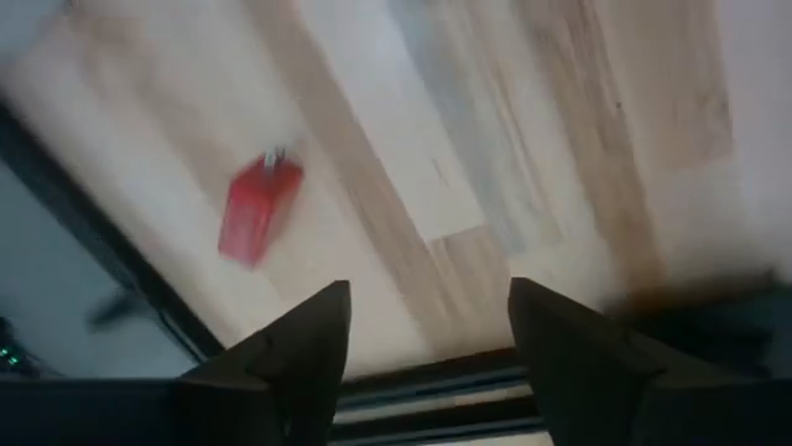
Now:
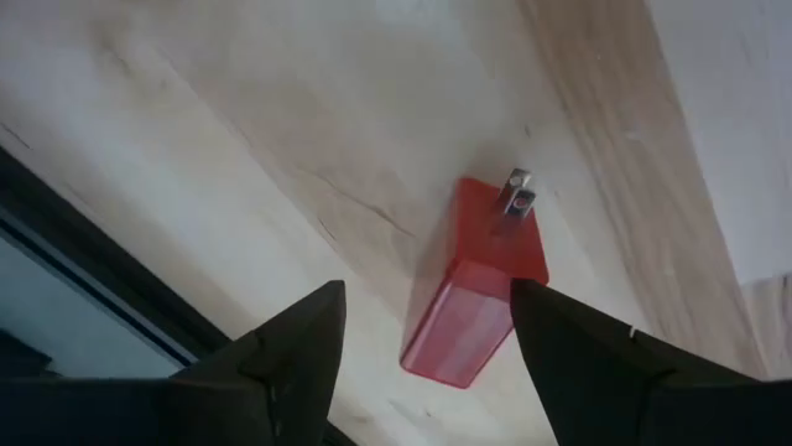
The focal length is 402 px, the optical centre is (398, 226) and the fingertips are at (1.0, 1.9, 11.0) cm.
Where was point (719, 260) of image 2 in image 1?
[410, 224]
